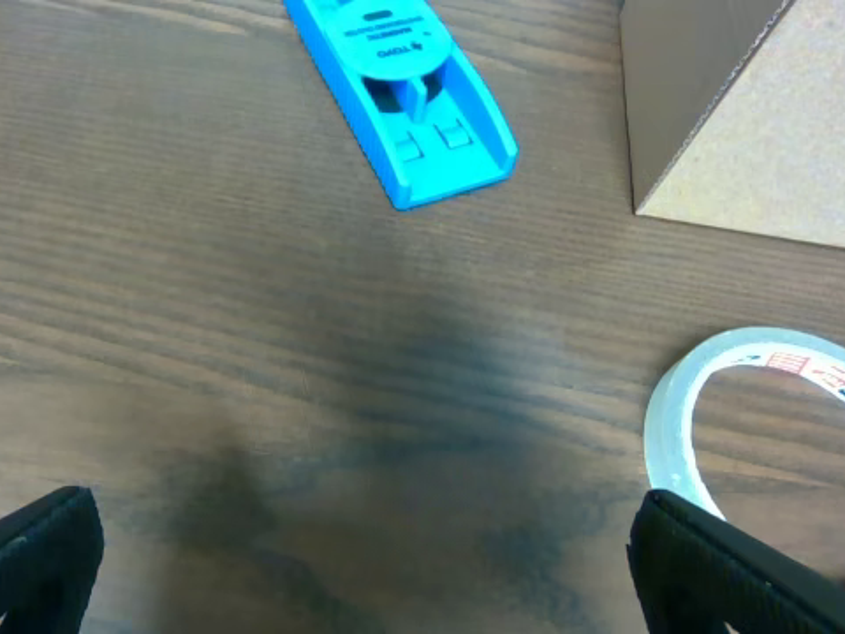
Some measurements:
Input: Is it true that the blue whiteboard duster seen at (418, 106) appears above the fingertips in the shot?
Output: Yes.
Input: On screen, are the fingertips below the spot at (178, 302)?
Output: Yes.
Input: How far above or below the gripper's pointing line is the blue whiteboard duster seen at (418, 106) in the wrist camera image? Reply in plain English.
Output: Looks like 4.7 cm up.
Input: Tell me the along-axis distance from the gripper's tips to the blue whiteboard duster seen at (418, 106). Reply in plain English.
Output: 17.7 cm.
